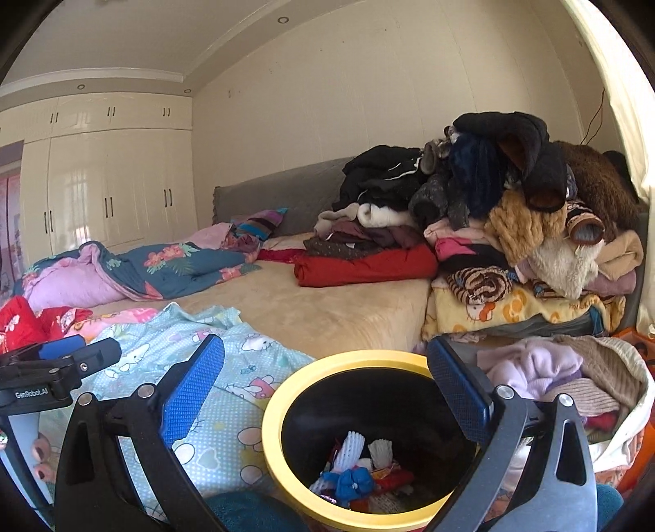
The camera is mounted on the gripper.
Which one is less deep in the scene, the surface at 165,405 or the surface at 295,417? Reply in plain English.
The surface at 165,405 is closer to the camera.

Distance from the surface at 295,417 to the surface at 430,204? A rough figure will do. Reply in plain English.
Somewhere around 76 centimetres.

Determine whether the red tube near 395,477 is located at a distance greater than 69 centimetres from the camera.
no

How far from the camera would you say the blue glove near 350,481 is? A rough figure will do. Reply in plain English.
Somewhere near 28 centimetres.

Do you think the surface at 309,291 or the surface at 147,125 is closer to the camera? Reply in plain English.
The closer one is the surface at 309,291.

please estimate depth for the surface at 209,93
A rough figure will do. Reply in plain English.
About 234 centimetres.

